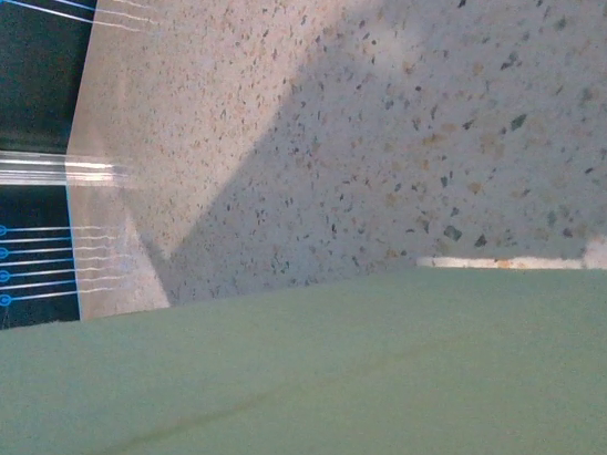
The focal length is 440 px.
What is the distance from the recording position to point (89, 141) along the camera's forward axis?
0.492 metres

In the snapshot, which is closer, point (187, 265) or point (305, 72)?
point (305, 72)

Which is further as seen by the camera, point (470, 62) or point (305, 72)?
point (305, 72)

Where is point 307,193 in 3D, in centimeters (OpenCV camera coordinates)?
(0.1, -1.2, 15.2)

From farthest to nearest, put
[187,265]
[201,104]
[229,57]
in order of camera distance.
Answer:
1. [187,265]
2. [201,104]
3. [229,57]

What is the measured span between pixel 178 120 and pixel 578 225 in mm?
220

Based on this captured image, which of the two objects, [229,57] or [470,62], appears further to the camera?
[229,57]

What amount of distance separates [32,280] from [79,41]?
0.371m

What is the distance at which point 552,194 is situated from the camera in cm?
8.5

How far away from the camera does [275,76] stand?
0.546ft

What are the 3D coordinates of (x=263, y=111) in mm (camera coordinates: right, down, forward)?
(-16, -46, 174)

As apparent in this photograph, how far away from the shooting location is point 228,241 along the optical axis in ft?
0.670

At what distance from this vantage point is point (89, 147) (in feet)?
1.619

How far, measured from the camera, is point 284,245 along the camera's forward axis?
0.165 metres

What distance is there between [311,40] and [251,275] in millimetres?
96

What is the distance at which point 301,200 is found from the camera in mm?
155

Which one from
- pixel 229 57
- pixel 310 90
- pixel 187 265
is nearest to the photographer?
pixel 310 90

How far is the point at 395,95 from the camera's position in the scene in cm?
11.7

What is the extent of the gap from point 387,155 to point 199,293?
0.150 meters

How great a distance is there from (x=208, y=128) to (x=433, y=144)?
13.8 centimetres

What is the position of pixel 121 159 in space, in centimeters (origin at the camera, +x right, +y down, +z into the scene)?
(-15.6, -5.8, 37.1)

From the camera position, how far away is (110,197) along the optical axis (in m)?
0.414

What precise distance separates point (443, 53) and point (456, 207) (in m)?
0.037
